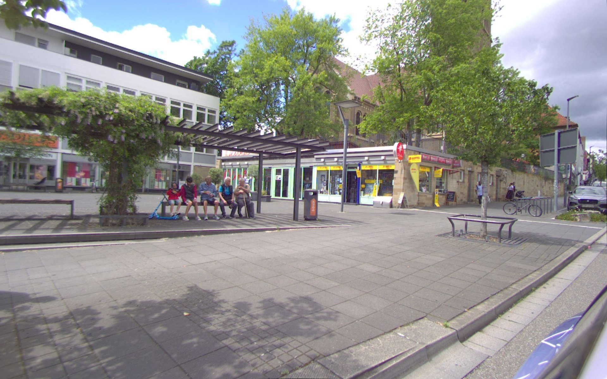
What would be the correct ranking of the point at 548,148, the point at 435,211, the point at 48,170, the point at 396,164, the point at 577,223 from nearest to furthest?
1. the point at 577,223
2. the point at 435,211
3. the point at 396,164
4. the point at 548,148
5. the point at 48,170

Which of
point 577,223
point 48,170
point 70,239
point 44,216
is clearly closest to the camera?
point 70,239

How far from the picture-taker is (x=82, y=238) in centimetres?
604

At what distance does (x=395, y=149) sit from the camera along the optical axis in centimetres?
1790

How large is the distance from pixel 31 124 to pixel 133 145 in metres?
4.08

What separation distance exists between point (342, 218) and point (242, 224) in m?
4.48

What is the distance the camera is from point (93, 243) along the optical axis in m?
5.91

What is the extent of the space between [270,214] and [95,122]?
6.46m

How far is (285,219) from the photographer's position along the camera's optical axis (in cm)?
1038

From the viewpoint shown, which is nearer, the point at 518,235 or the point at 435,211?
the point at 518,235

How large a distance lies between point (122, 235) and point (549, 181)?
44.0 metres

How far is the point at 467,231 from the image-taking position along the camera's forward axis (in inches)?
386

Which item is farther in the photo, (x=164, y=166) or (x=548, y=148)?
(x=164, y=166)

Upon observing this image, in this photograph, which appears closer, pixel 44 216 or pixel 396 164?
pixel 44 216

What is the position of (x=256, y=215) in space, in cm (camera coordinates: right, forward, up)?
(-155, 1131, -103)

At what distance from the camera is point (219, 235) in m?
7.20

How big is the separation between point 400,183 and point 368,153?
2.97 meters

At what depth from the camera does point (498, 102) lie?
8.71 metres

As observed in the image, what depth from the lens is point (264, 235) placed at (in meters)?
7.43

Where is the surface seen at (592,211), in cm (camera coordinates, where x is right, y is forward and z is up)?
(1517, 1625, -129)

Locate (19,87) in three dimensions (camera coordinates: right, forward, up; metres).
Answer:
(-5.67, 6.35, 1.92)

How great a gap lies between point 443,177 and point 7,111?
2296cm

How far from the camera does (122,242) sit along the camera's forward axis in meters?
6.15
